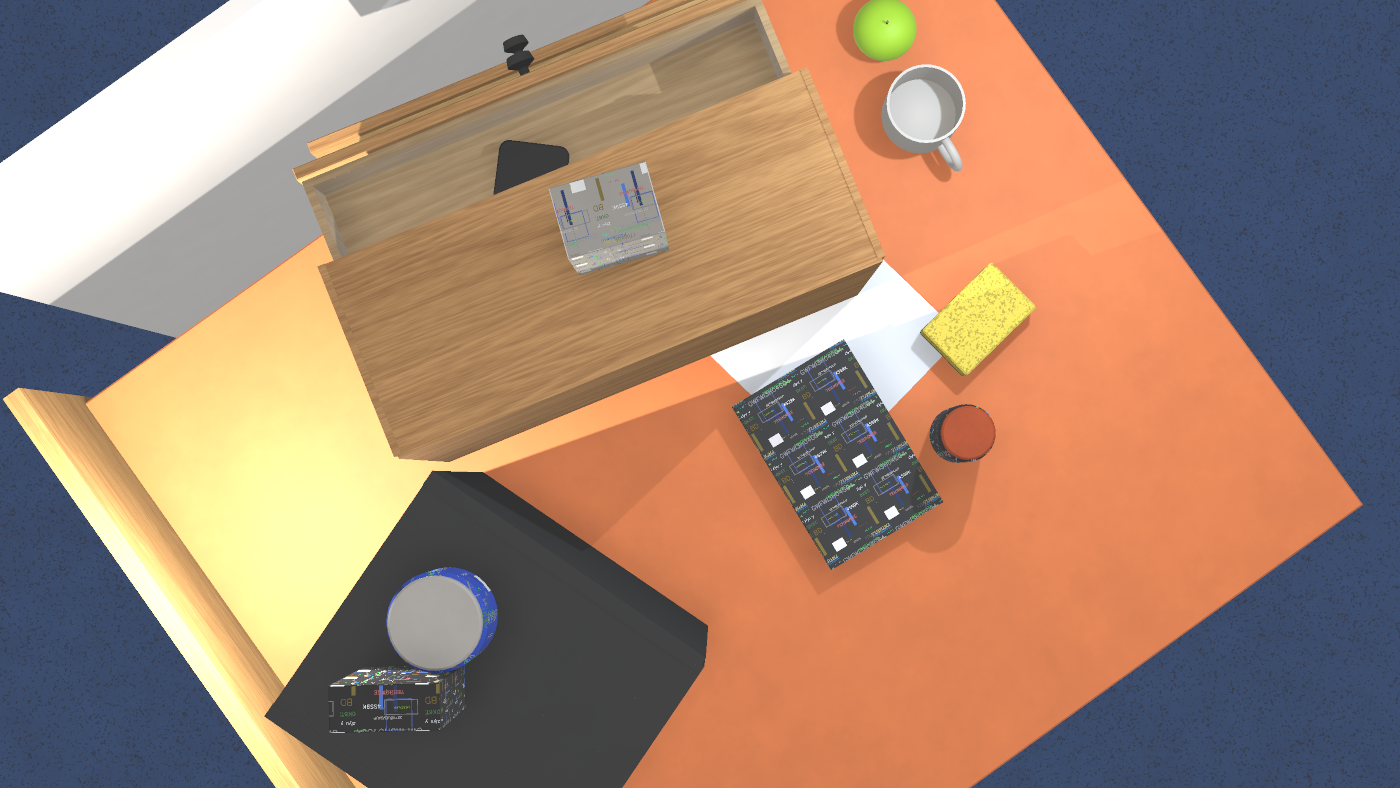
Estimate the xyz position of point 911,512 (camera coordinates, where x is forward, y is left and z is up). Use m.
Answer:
(2.466, -0.234, -0.131)

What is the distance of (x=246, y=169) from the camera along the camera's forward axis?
2.797m

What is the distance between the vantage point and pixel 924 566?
8.183 ft

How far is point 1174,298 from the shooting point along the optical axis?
250.3 centimetres

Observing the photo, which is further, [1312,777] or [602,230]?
[1312,777]

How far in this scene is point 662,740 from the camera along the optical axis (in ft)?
8.167

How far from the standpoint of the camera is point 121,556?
2283 mm

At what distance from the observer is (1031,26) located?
3469 mm

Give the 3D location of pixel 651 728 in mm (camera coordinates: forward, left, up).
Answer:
(2044, 44, -306)

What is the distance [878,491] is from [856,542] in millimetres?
61

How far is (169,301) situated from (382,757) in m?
1.305

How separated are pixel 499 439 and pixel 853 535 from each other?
405 millimetres

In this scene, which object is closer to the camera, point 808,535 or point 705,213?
point 705,213

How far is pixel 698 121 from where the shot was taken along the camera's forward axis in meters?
2.118

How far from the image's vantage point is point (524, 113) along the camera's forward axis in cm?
221.1

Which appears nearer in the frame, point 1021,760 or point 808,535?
point 808,535

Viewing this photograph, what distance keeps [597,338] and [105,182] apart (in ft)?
2.248
